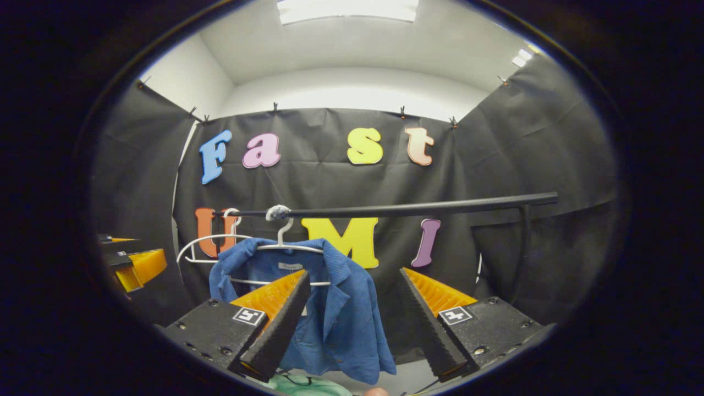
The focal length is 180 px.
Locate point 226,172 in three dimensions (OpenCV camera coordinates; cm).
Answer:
(-67.2, -17.6, 74.5)

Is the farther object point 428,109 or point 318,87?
point 318,87

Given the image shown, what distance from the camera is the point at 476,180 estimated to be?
2.690 ft

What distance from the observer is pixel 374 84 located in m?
1.38

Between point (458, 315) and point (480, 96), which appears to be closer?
point (458, 315)

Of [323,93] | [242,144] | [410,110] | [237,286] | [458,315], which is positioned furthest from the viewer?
[323,93]

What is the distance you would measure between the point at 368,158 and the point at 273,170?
19.42 inches

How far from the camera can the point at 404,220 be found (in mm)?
850

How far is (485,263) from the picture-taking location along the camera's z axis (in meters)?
0.76

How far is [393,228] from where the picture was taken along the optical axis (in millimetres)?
839

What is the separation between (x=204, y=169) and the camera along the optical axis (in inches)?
28.40

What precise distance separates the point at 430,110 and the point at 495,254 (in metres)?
1.18

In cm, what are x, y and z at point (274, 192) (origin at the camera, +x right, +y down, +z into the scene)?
(-38.3, -5.2, 79.5)

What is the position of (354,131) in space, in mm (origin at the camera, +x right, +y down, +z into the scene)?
(9, -447, 913)

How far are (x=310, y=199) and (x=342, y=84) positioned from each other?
1.42 meters

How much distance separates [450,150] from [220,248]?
4.823ft

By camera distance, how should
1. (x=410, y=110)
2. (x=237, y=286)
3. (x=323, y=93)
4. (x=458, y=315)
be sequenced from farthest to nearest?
1. (x=323, y=93)
2. (x=410, y=110)
3. (x=237, y=286)
4. (x=458, y=315)

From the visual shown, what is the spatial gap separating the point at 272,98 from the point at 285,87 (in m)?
0.21

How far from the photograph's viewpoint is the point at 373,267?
31.43 inches

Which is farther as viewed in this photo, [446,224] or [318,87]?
[318,87]

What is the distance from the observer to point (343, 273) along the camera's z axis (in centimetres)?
32.2

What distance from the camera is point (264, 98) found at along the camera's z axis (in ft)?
4.08

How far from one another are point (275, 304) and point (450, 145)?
1.25 m
